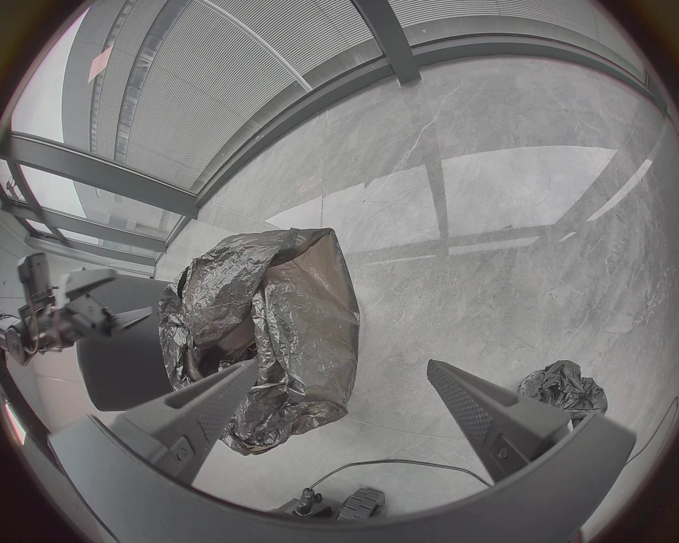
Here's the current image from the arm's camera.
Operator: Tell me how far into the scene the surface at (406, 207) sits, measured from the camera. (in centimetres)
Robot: 32.3 cm.
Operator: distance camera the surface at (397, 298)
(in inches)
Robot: 12.3 in.
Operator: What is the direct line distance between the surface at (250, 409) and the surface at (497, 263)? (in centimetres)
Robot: 35.5 cm.
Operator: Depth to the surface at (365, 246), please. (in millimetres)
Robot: 358 mm.
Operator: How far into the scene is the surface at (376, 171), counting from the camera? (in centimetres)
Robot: 36.8 cm.
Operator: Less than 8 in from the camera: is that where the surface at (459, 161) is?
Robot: No.
